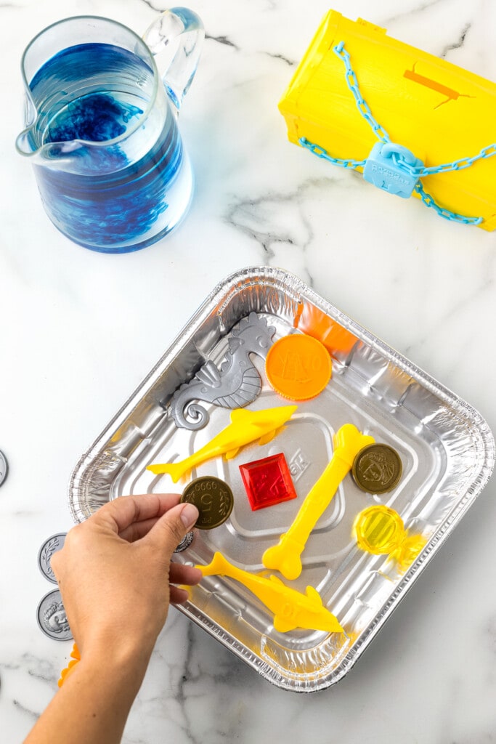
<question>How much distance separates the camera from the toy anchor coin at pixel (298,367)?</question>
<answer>0.75 m.</answer>
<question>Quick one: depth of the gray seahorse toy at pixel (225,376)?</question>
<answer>0.75 m.</answer>
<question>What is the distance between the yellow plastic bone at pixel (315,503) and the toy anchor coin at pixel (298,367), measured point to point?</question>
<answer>0.10 m.</answer>
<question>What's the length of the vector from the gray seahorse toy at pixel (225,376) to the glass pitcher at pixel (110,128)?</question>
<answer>0.20 m.</answer>
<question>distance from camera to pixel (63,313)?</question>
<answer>0.76 m.</answer>
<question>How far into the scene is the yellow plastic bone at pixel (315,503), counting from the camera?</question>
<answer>0.72 m.</answer>
